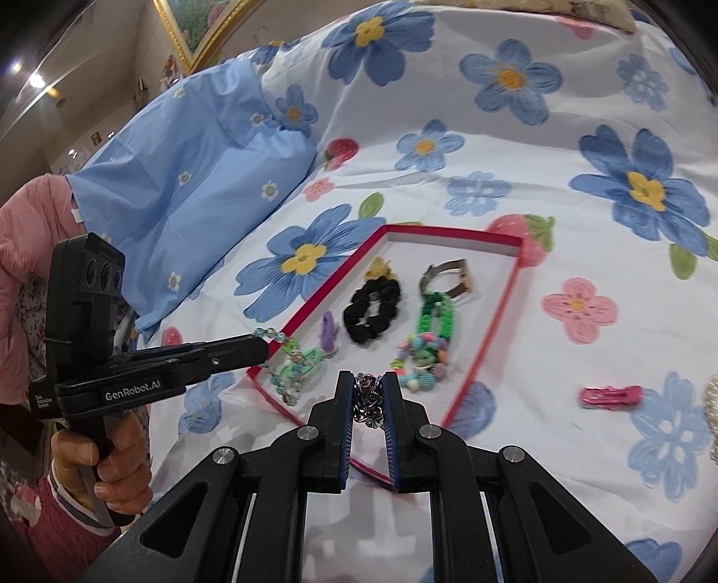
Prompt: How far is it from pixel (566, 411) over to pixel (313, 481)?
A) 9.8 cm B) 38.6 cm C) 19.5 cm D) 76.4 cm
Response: C)

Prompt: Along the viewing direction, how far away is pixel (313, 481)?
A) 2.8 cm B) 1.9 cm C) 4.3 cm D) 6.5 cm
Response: D)

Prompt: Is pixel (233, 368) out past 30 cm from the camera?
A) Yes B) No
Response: B)

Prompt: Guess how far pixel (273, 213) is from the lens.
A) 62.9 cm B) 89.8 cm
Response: A)

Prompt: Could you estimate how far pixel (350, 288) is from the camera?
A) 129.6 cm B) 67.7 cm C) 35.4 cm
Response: C)

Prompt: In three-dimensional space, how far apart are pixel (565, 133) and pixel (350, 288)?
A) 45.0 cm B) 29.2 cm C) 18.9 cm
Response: A)

